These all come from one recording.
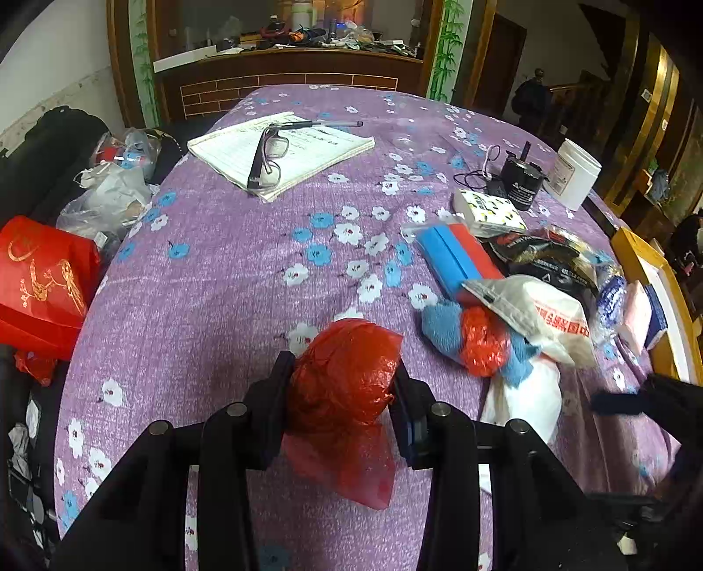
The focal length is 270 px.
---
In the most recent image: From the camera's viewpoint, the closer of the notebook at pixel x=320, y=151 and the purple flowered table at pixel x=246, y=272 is the purple flowered table.
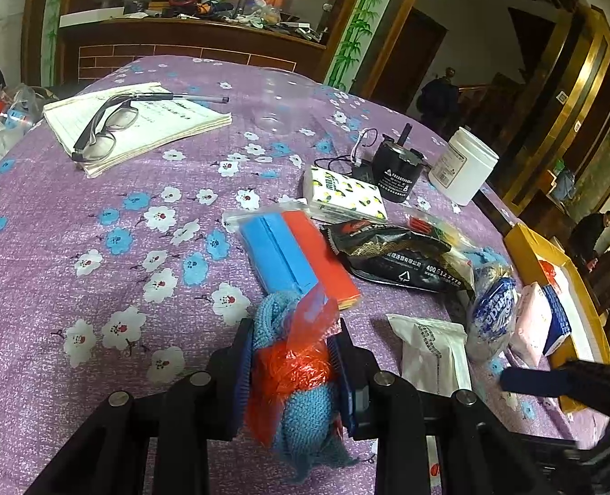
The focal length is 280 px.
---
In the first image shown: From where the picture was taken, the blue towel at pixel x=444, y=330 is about 15.0 cm away.
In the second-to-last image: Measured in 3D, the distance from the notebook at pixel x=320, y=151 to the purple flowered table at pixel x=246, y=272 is 19.6 cm.
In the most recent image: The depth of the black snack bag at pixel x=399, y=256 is 19.3 cm.
